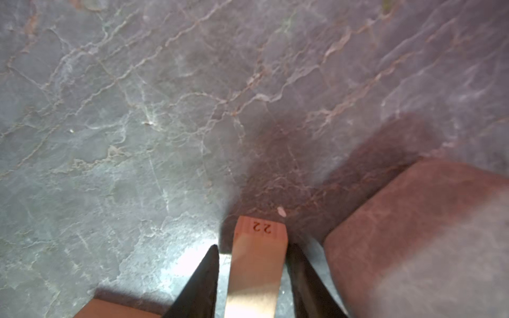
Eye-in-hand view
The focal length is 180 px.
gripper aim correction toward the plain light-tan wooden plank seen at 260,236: 0.4 centimetres right / 2.0 centimetres up
